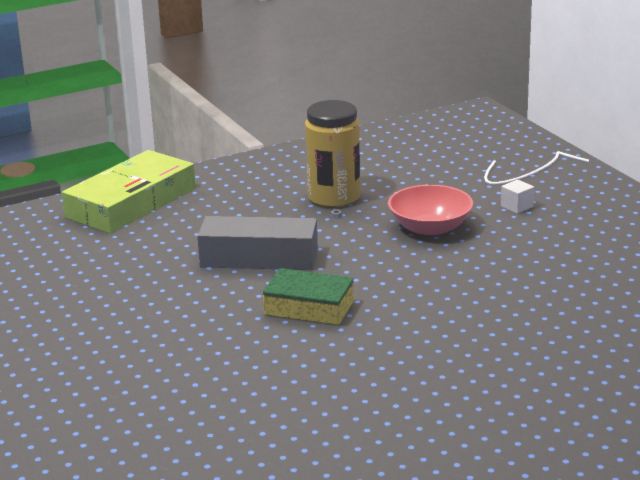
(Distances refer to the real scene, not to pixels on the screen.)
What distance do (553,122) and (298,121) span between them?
6.554 ft

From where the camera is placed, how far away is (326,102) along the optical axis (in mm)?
1989

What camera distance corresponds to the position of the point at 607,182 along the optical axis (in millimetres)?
2050

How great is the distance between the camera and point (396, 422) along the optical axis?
1.532 m

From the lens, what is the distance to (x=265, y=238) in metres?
1.828

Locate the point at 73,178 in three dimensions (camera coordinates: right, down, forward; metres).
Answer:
(-0.678, -0.169, 3.978)

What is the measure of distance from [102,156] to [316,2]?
1528mm

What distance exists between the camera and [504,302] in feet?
5.752

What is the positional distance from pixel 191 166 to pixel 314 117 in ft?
0.695

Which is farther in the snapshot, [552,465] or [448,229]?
[448,229]

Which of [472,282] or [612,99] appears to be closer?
[472,282]

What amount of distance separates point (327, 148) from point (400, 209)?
129 millimetres

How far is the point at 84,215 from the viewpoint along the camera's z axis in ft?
6.465

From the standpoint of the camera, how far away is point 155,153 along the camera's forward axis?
2089 millimetres

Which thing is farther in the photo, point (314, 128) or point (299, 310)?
point (314, 128)

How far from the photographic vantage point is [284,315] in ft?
5.684

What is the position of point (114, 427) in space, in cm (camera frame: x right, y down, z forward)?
(-21.9, 19.9, 153.9)
